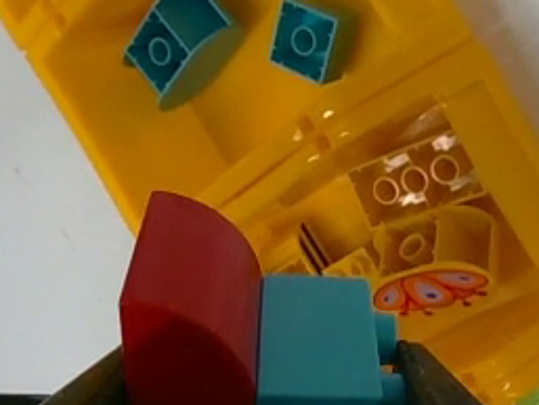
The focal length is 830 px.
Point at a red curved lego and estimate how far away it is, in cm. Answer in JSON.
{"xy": [193, 275], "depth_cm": 12.2}
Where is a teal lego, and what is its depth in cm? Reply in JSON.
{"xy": [324, 349], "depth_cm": 13.2}
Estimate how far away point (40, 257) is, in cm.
57.8
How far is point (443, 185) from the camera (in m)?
0.375
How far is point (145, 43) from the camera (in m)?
0.412
